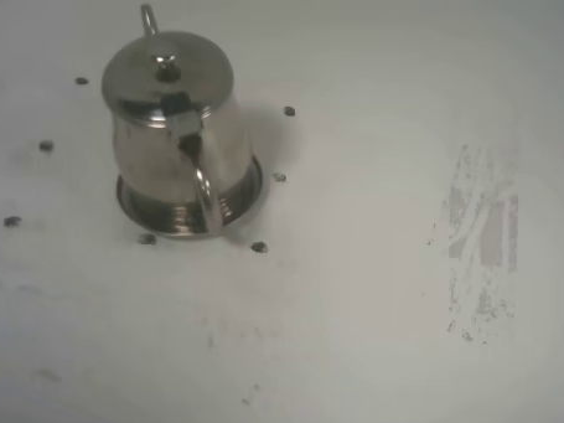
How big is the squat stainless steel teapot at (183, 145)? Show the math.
Real span ~ 11.7 cm
Edge pixels: (167, 33), (196, 236)
Span in pixels = sqrt((196 - 167)**2 + (236 - 33)**2) = 205 px
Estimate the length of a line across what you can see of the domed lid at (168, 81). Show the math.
Real span ~ 6.6 cm
Edge pixels: (118, 52), (215, 108)
Span in pixels = sqrt((215 - 118)**2 + (108 - 52)**2) = 112 px
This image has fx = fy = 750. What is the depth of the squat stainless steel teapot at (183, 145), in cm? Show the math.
Distance = focal length * real span / span in pixels = 750 * 11.7 / 205 = 42.8 cm
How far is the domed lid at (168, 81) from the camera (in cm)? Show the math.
Distance = focal length * real span / span in pixels = 750 * 6.6 / 112 = 44.2 cm
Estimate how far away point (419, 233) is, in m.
0.477
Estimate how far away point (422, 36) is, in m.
0.597
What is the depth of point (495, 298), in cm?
44.8
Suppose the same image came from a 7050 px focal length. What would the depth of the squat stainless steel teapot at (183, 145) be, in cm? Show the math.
Distance = focal length * real span / span in pixels = 7050 * 11.7 / 205 = 402.4 cm
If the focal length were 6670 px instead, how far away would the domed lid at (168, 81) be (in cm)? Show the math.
Distance = focal length * real span / span in pixels = 6670 * 6.6 / 112 = 393.1 cm
